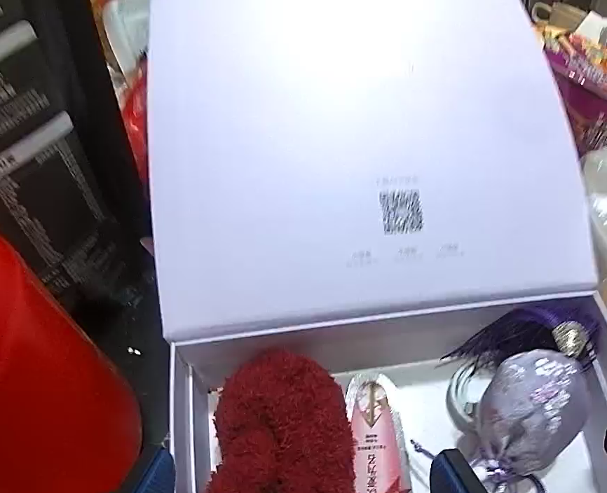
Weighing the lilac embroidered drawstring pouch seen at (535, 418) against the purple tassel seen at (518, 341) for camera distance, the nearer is the lilac embroidered drawstring pouch.
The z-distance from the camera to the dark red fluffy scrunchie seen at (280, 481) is 14.5 centimeters.
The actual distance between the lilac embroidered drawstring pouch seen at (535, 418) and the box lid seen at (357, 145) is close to 14.4 centimeters.
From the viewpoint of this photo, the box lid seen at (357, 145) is 19.5 centimeters away.
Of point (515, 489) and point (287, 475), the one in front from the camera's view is point (287, 475).
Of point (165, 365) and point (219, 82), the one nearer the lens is point (219, 82).
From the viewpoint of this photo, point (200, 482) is 16.5 centimeters away.
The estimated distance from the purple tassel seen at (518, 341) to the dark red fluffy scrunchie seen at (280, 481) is 13.7 centimeters.
